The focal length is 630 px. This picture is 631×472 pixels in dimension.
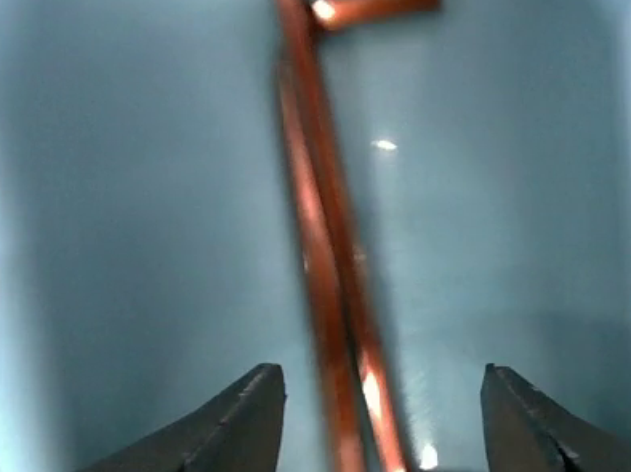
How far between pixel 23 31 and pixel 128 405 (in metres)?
0.100

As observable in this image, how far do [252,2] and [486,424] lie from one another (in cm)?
12.1

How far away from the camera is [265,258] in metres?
0.172

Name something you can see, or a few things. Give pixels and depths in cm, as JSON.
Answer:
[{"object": "hex keys", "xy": [329, 308], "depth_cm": 17.2}]

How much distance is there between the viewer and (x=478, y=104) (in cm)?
16.4

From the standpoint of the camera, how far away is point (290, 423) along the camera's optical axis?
173 millimetres

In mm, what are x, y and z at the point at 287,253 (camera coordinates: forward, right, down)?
(173, -7, 5)

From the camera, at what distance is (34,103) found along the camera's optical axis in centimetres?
17.0

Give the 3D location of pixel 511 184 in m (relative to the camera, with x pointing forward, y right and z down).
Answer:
(0.163, 0.052, -0.013)

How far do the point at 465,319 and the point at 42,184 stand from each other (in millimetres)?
116

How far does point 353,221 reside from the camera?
0.171m

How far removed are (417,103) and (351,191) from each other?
2.9 centimetres

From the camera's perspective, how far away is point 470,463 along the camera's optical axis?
0.170m

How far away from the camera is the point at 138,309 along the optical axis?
0.176 m

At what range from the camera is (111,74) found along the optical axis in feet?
0.569
